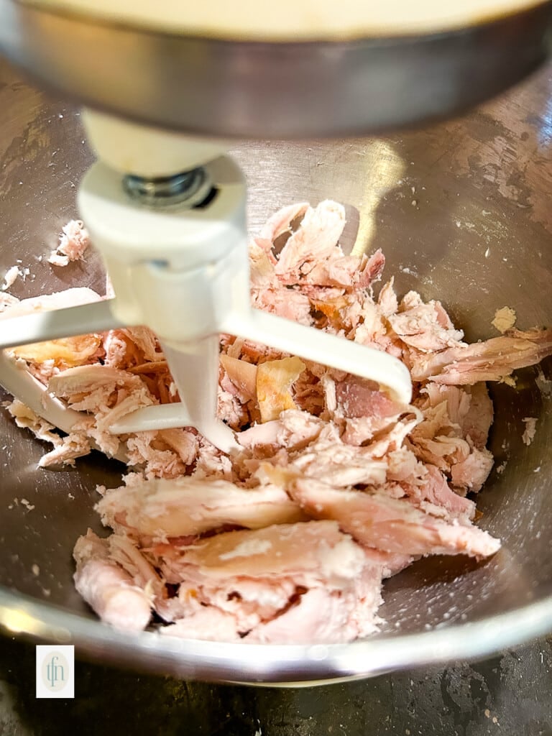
[INFO] the shredded chicken at column 70, row 244 grasp width: 11 mm
[INFO] camera-to-chicken breast piece at column 392, row 522 distance: 245 mm
[INFO] nearer the camera, the shredded chicken at column 70, row 244 or the pink tinged meat at column 281, row 578: The pink tinged meat
[INFO] the pink tinged meat at column 281, row 578 len: 65 mm
[INFO] length estimate for the chicken breast piece at column 392, row 522: 65 mm
